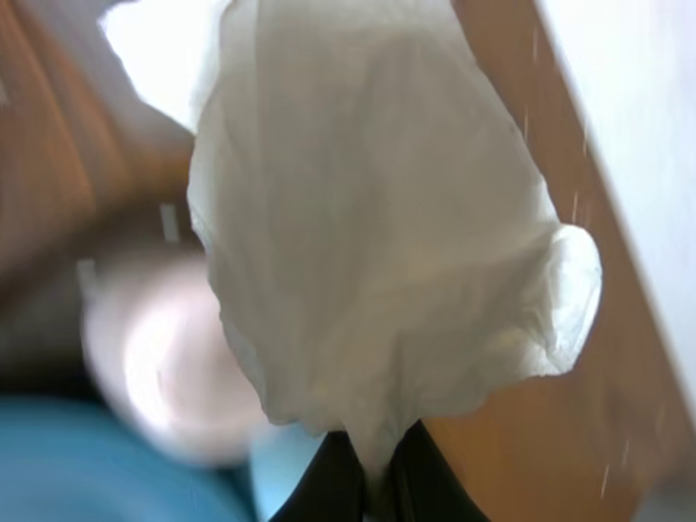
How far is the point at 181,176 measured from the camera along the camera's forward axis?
22.6 centimetres

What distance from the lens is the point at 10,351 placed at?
192 mm

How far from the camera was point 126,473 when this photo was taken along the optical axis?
196 millimetres

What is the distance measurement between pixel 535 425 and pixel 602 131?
9.55 inches

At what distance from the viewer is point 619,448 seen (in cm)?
40.3

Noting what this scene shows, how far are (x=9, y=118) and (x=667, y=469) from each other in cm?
58.1

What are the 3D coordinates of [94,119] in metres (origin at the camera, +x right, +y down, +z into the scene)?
(-0.109, -0.061, 0.210)

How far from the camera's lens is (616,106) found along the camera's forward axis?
353 mm

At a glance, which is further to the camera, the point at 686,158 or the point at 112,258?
the point at 686,158

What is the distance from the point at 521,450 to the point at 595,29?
0.317m

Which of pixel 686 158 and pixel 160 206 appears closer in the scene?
pixel 160 206

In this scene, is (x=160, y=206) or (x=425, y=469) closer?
(x=425, y=469)

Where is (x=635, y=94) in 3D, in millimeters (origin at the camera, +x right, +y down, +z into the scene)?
(216, -125, 339)

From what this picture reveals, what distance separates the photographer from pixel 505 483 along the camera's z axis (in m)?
0.333

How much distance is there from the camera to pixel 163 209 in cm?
22.2

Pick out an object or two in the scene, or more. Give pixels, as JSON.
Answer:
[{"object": "crumpled white tissue", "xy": [374, 218]}, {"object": "white cup", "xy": [158, 364]}]

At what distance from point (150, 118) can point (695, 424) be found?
568 mm

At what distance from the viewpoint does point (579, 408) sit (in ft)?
1.233
